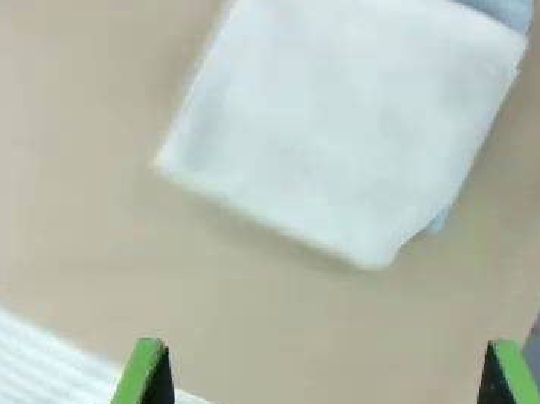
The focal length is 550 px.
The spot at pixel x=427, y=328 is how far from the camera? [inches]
15.8 in
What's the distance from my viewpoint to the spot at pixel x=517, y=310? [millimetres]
383 mm
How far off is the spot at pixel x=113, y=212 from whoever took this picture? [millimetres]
439 mm
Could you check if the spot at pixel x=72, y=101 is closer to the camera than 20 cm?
no
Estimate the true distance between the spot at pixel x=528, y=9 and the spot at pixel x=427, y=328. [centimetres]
24.2 cm
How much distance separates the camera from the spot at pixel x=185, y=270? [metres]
0.437 m
